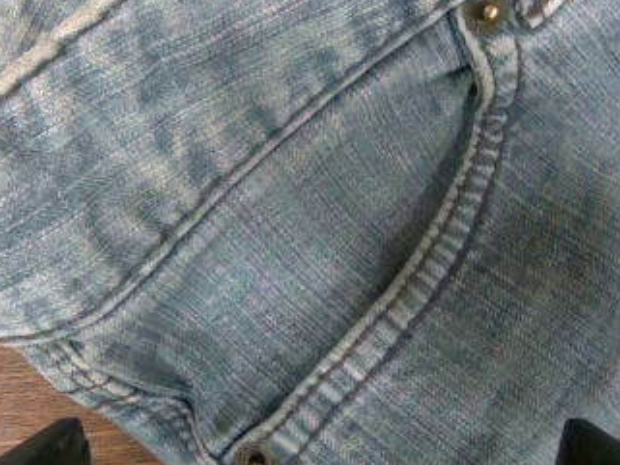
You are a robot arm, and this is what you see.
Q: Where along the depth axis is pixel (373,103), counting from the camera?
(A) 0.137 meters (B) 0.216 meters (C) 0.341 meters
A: A
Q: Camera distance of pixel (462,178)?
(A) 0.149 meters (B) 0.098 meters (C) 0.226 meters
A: A
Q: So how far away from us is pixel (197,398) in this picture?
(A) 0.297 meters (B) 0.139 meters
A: B
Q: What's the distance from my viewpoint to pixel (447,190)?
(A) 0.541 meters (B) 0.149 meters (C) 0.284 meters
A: B
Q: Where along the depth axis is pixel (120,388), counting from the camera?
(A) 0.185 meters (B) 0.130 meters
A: B
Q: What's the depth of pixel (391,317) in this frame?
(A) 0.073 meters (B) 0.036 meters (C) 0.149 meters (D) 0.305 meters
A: C
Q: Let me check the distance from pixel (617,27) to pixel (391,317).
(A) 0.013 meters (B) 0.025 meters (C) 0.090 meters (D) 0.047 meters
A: C
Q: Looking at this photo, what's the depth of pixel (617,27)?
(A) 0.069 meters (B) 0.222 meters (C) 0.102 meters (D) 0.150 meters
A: D
